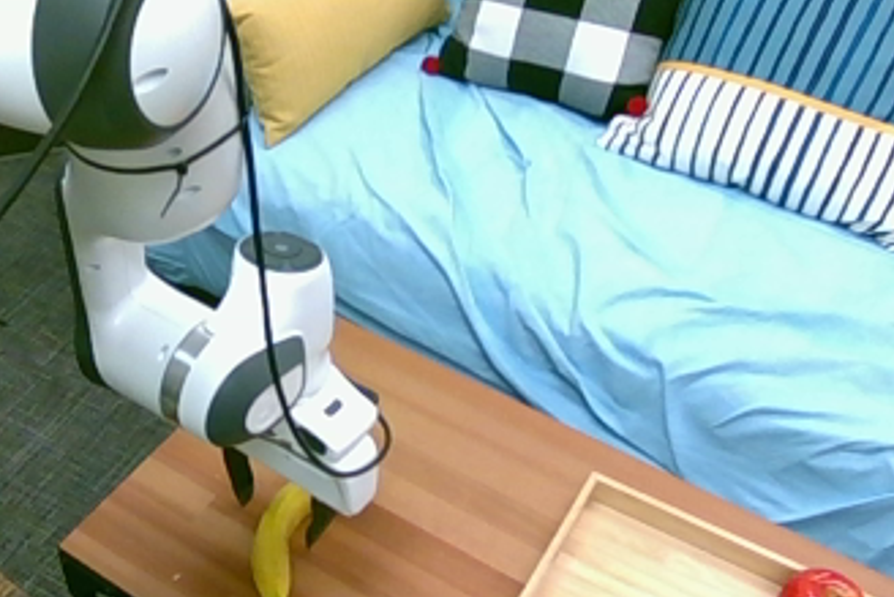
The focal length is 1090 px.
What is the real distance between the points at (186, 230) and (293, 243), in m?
0.23
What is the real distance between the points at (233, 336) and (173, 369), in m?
0.05
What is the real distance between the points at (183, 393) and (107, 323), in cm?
8.1
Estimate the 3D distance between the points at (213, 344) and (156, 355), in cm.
4.7
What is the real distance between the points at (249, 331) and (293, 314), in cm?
4.0
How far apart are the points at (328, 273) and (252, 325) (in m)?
0.09
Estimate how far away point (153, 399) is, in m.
0.86
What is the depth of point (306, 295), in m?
0.87
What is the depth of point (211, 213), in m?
0.66
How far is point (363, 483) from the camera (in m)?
0.99
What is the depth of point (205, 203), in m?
0.65
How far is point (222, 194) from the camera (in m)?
0.65
